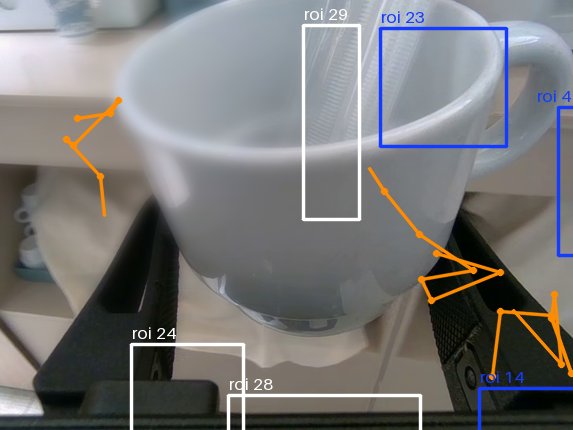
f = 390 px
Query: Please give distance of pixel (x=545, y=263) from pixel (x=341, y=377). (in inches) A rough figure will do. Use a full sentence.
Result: The distance from pixel (x=545, y=263) to pixel (x=341, y=377) is 17 in.
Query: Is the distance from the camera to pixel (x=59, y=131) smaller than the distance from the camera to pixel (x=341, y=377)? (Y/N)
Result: Y
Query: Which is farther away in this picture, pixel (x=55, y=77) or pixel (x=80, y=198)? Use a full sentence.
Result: Out of pixel (x=55, y=77) and pixel (x=80, y=198), the one further from the camera is pixel (x=80, y=198).
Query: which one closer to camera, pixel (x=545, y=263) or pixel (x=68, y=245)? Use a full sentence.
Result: Of pixel (x=68, y=245) and pixel (x=545, y=263), the one nearer the lens is pixel (x=545, y=263).
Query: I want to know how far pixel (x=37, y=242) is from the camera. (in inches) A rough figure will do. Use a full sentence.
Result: Pixel (x=37, y=242) appears at a camera distance of 31 in.
